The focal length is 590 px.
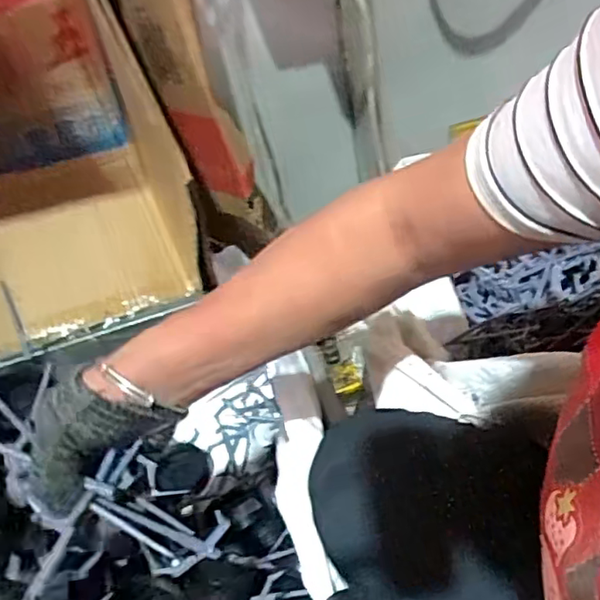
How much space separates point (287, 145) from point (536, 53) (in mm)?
321

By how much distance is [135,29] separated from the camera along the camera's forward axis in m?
0.67

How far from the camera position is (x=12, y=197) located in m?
0.95

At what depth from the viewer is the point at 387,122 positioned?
0.74m

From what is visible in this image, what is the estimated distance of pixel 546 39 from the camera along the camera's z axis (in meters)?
0.69

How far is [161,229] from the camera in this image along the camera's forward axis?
35.98 inches

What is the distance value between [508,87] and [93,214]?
0.57 meters

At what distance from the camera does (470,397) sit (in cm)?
48.2

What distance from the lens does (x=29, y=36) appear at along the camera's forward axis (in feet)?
3.19

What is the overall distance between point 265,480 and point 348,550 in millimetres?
395

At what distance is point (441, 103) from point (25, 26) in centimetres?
60.2

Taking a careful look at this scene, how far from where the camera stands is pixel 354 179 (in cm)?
82.0

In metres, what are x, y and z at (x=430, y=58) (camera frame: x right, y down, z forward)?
(0.157, -0.268, 0.681)

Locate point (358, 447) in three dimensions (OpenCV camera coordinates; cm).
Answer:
(4.3, 10.1, 38.7)

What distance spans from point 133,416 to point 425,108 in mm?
518

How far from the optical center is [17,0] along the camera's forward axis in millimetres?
955

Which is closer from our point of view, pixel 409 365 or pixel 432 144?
pixel 409 365

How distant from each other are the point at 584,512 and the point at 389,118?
600 millimetres

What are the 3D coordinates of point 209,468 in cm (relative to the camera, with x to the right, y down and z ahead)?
(-11.1, 23.5, 81.9)
